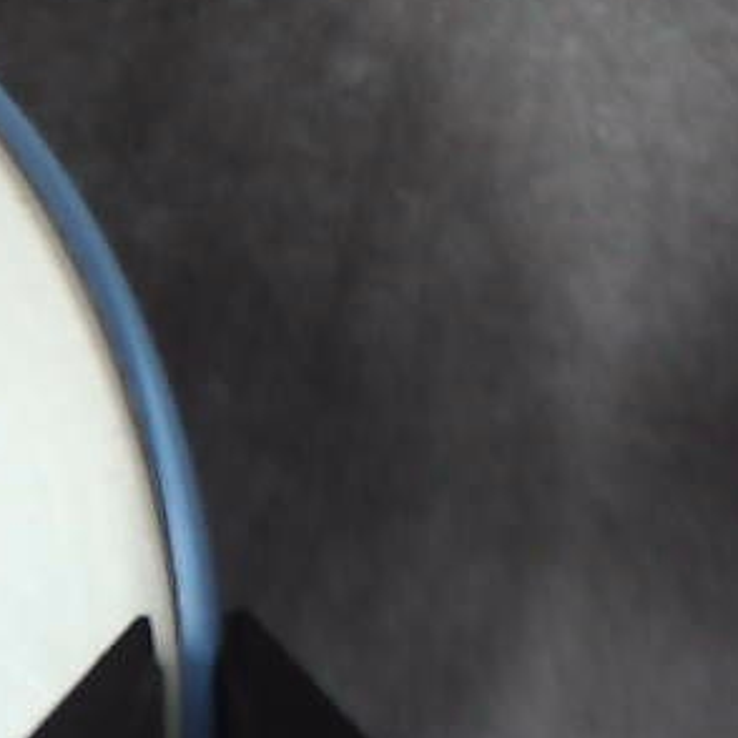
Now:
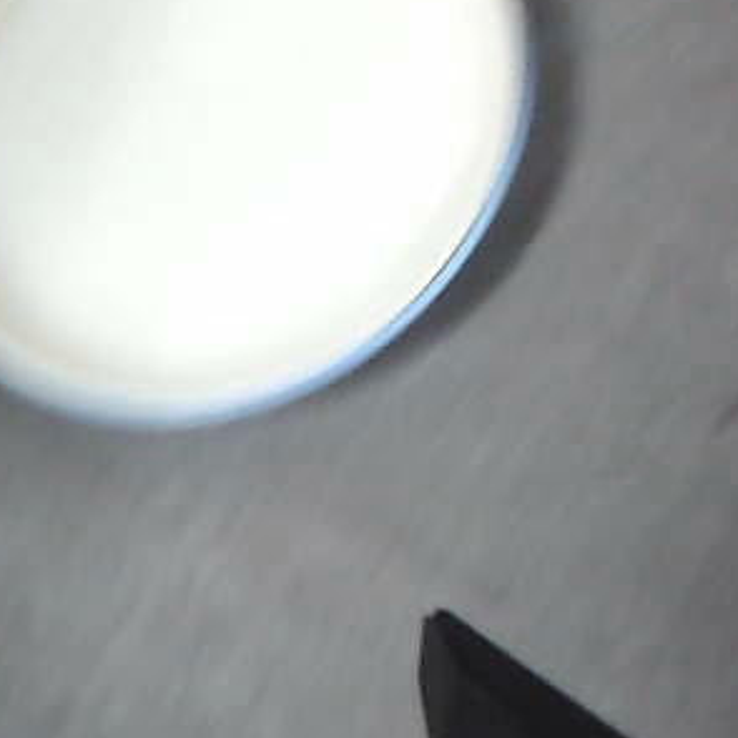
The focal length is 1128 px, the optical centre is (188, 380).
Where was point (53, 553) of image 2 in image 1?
out of view
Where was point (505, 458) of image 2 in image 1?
out of view
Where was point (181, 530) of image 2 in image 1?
out of view
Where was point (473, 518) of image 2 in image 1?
out of view
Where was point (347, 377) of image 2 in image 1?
out of view
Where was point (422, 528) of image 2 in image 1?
out of view
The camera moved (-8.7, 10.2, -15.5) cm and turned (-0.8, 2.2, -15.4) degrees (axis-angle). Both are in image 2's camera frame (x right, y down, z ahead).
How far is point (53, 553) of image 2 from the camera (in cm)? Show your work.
Same point in image 1: out of view, so can't triangulate
Depth by eye: about 35.0 cm
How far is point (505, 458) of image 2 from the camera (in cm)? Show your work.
Same point in image 1: out of view, so can't triangulate
Depth by eye: about 30.9 cm
